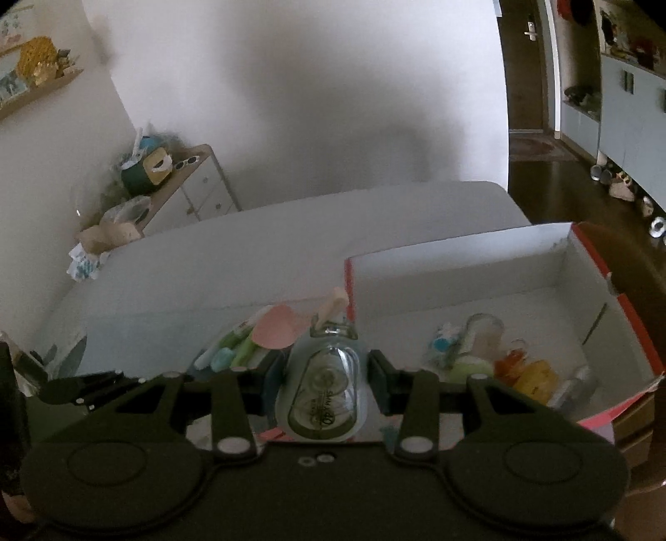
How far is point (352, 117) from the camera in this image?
1014 mm

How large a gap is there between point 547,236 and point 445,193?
0.269 meters

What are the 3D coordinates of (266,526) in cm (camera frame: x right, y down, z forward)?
(-1.0, 3.8, 3.6)

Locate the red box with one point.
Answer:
(616, 300)

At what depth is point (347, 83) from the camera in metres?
0.921

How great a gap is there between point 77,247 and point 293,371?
2.850 feet

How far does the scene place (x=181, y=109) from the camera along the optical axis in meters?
0.999

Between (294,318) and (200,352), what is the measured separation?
0.149 m

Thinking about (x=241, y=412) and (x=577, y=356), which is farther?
(x=577, y=356)

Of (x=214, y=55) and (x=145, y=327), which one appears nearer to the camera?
(x=145, y=327)

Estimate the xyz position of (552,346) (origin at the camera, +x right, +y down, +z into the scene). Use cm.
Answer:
(24.3, 6.9, 26.8)

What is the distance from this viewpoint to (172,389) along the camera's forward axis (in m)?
0.075

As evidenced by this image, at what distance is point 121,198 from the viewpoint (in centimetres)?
91.4

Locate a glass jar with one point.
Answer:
(483,333)

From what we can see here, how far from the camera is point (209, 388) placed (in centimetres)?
8.2

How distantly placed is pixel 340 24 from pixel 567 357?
1.090 meters

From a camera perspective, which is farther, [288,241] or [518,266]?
[288,241]

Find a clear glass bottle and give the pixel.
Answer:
(323, 387)

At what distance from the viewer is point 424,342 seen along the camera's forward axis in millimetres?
322

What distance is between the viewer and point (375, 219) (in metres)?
0.513
